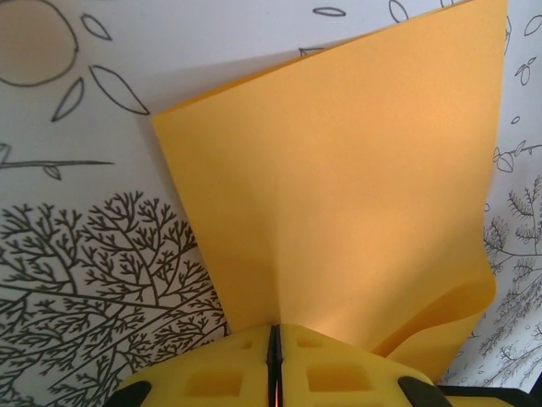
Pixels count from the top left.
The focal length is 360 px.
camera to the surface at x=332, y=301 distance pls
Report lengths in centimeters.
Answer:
9.9 cm
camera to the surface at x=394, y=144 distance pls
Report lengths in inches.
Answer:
3.6 in
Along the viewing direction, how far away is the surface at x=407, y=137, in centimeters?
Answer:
9.3 cm
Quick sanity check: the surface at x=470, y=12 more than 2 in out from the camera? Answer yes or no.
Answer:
yes
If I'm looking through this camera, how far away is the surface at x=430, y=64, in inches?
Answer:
3.5 in
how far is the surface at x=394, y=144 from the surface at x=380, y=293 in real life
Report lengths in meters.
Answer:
0.046 m
